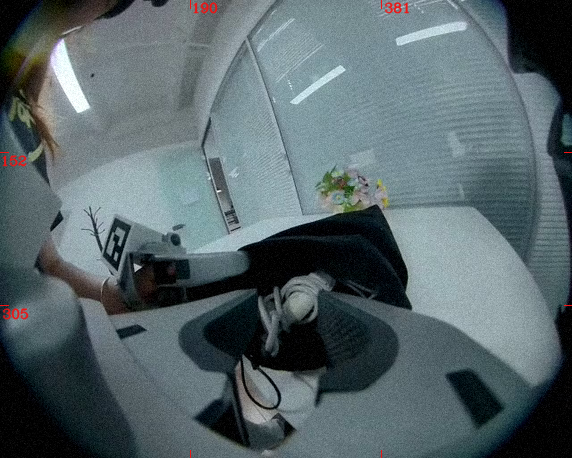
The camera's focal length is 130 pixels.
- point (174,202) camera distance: 1.82 metres
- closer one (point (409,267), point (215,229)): Point (409,267)
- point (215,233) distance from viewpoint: 2.25 metres
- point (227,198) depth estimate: 2.42 metres
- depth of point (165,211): 1.74 metres
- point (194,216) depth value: 2.03 metres
